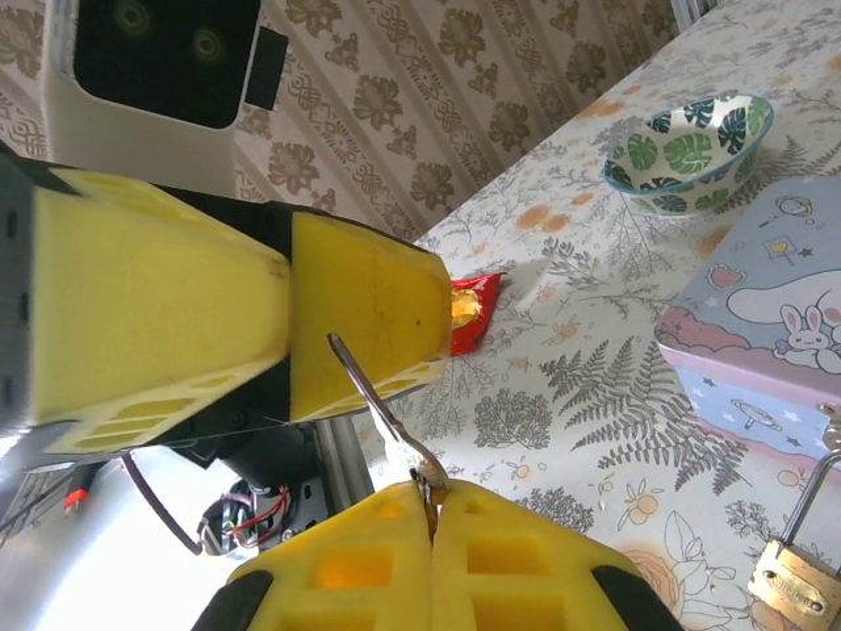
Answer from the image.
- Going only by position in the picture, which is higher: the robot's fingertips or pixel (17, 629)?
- the robot's fingertips
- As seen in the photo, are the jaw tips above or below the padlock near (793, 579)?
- above
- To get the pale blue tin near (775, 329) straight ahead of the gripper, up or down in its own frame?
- down
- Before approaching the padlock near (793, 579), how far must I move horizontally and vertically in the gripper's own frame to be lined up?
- right by 0.146 meters, down by 0.109 meters
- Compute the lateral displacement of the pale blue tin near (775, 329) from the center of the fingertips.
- right by 0.152 meters
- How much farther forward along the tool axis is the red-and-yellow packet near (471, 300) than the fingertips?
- 0.366 meters
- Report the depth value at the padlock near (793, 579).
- 0.202 meters
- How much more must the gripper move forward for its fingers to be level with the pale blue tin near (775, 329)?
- 0.126 meters
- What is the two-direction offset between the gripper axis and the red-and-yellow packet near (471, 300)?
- right by 0.045 meters, down by 0.117 meters
